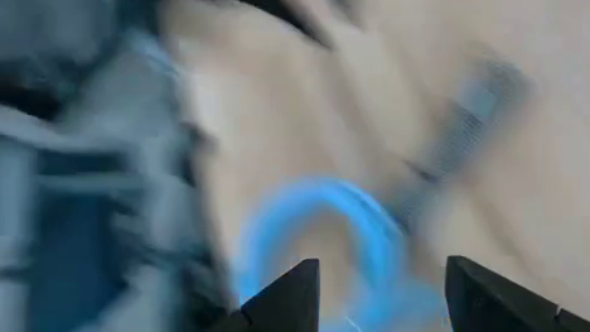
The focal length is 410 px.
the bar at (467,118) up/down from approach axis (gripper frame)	up 15 millimetres
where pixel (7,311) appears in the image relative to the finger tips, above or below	below
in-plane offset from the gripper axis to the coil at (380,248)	right 13 millimetres, down 64 millimetres
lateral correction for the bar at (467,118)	right 69 millimetres
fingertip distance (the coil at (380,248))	157 millimetres
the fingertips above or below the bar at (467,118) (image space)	below
